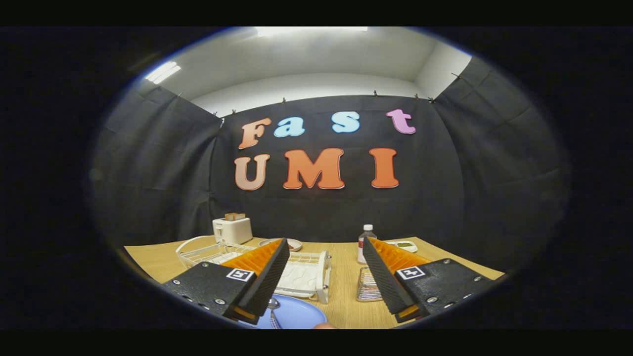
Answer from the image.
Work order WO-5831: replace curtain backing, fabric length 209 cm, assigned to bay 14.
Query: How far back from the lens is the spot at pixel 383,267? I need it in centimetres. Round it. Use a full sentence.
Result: The camera is separated from the spot at pixel 383,267 by 8 centimetres.
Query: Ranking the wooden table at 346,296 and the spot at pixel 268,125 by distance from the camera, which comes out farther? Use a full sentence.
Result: Measured from the camera, the farther of the wooden table at 346,296 and the spot at pixel 268,125 is the spot at pixel 268,125.
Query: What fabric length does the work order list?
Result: 209 cm
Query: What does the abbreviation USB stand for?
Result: Universal Serial Bus
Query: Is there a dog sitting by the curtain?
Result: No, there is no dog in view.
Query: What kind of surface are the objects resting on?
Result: They are resting on a light wooden tabletop.
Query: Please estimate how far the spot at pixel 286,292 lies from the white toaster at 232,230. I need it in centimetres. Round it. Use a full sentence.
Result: From the spot at pixel 286,292 to the white toaster at 232,230 it is 42 centimetres.
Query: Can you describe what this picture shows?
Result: A fisheye view shows two black and orange gripper fingers over a table with a toaster, a bottle, a rack and a blue plate, in front of a black curtain with colorful letters reading "Fast UMI".
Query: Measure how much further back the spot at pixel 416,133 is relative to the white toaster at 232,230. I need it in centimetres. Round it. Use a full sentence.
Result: The spot at pixel 416,133 is more remote from the camera than the white toaster at 232,230 by 24 centimetres.
